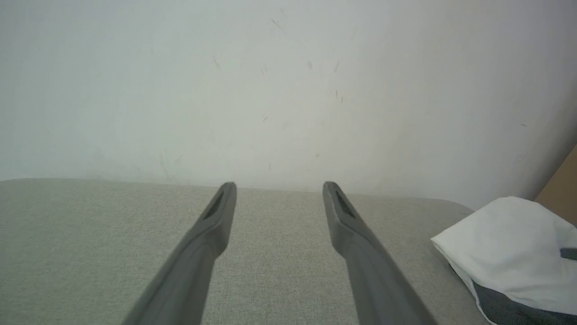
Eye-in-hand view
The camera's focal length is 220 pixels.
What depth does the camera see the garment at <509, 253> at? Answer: 27.3 cm.
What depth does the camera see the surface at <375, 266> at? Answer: 6.3 cm.
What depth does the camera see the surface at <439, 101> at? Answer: 59.2 cm.
